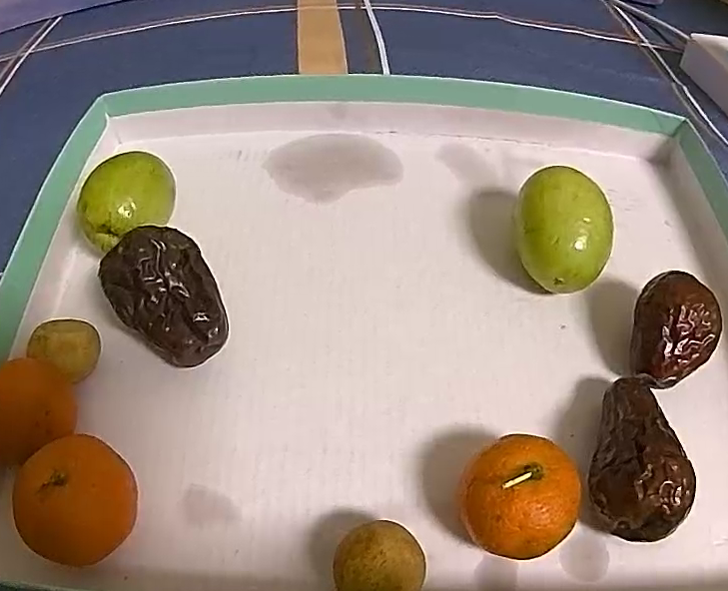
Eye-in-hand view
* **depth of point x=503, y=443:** 16.7 cm.
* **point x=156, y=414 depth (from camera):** 19.6 cm.
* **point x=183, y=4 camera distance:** 41.0 cm.
